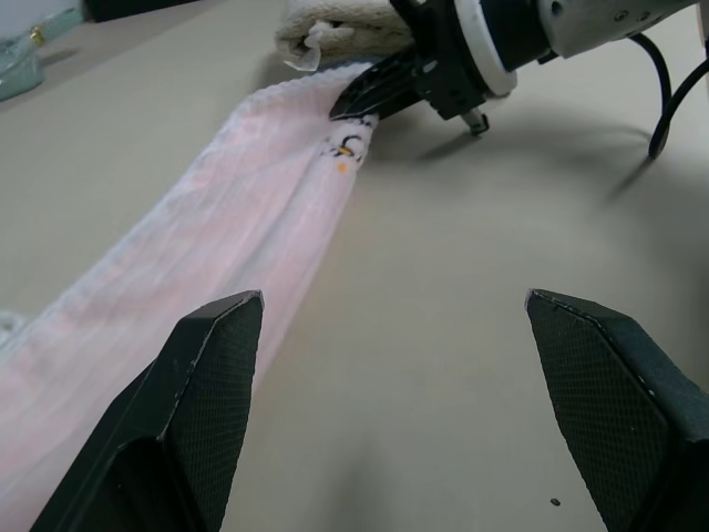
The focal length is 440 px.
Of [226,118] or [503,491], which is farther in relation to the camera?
[226,118]

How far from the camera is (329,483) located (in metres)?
0.143

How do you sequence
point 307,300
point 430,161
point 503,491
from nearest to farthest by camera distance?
point 503,491
point 307,300
point 430,161

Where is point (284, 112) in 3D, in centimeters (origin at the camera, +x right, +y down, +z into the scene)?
(-4.9, -11.0, 30.9)

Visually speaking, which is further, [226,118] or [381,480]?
[226,118]

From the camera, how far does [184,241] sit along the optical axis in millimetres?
231

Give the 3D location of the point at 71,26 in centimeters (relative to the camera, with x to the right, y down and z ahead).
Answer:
(-43.2, -36.9, 66.2)

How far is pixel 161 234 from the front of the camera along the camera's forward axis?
9.34 inches

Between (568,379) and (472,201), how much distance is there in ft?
0.554

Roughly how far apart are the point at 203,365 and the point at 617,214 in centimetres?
22.3

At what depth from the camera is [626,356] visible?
0.220 ft

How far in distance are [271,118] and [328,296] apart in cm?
16.6

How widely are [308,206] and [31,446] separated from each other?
0.501 ft

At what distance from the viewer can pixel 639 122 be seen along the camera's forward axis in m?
0.275

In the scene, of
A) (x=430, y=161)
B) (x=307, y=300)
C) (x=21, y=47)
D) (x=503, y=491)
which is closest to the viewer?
(x=503, y=491)

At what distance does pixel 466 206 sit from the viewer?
23.8 cm

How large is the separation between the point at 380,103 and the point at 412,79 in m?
0.029

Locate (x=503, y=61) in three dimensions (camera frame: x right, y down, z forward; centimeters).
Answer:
(7.9, -10.9, 23.1)

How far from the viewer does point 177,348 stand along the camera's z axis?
70mm

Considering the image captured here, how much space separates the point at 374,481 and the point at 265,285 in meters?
0.093

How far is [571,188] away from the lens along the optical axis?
0.238m

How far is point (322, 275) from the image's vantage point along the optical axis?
0.212 meters

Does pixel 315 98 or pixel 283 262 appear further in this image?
pixel 315 98
